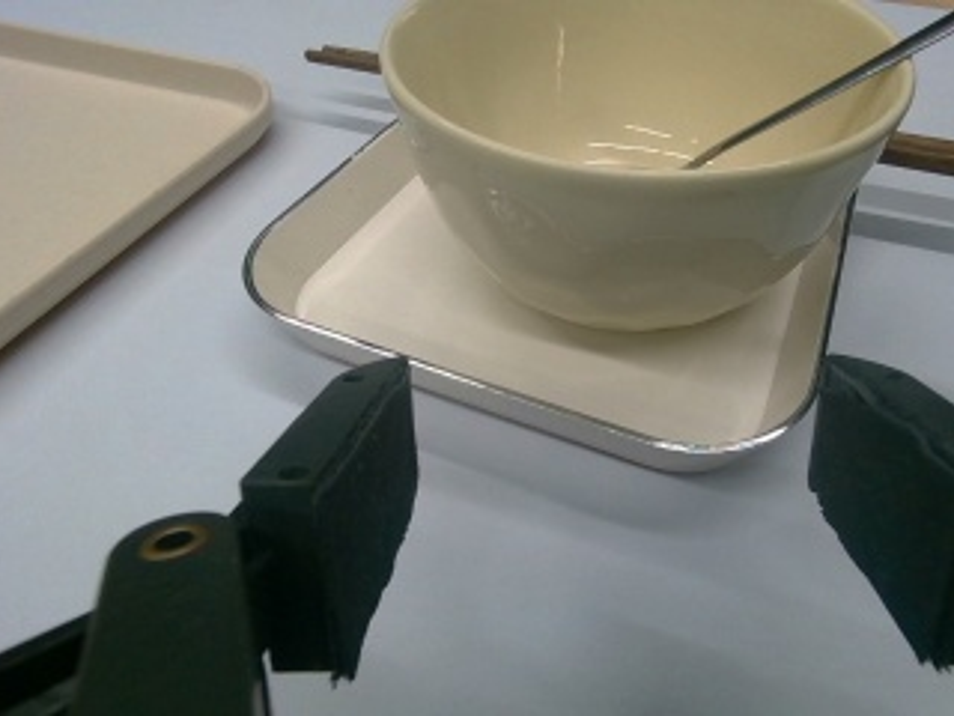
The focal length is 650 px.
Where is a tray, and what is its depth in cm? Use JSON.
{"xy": [678, 398], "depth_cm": 16.4}
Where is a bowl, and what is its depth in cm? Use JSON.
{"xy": [561, 96], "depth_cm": 20.2}
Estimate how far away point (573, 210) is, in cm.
12.0
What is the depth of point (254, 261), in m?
0.168
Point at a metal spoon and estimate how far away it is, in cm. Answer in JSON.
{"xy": [716, 150], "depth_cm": 18.9}
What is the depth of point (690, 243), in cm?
12.5
